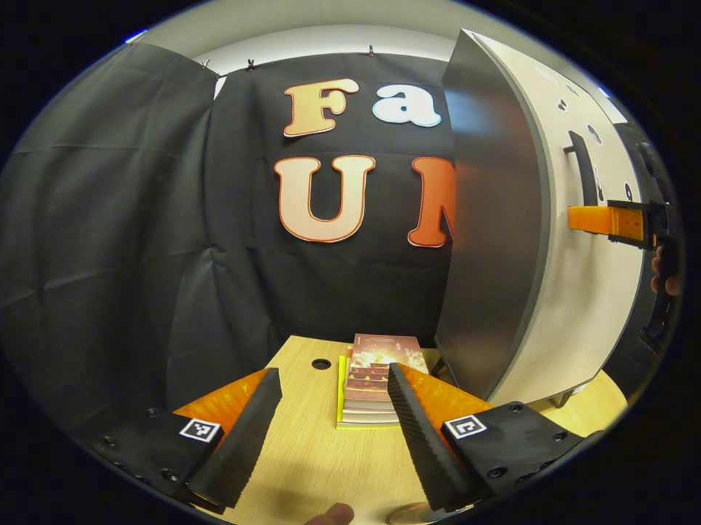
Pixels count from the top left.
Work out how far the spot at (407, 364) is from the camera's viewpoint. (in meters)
I'd estimate 0.459 meters.

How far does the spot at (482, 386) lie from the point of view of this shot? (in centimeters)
Roughly 27.2 centimeters from the viewpoint.

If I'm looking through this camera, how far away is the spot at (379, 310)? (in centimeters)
Around 74.2 centimeters.

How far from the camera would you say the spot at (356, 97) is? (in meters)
The depth is 0.650 meters.

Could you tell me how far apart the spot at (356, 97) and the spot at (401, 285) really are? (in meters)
About 0.776 meters apart.

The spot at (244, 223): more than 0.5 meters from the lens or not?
Yes

